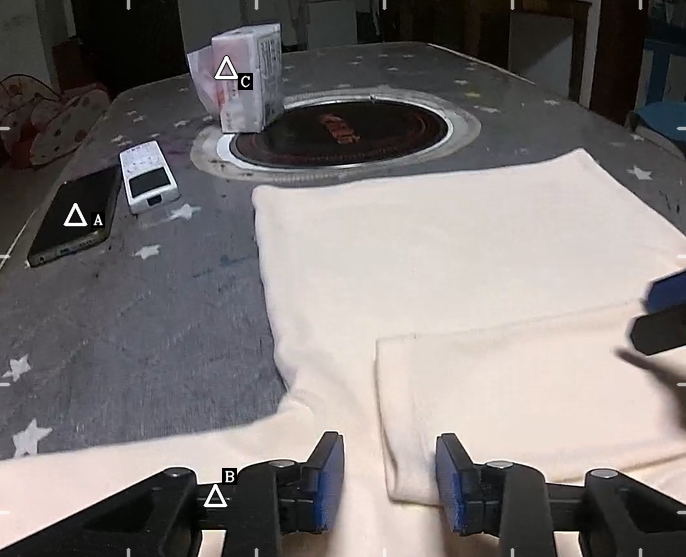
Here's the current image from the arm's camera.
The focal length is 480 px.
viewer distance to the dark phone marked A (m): 0.386
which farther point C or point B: point C
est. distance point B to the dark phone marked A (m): 0.380
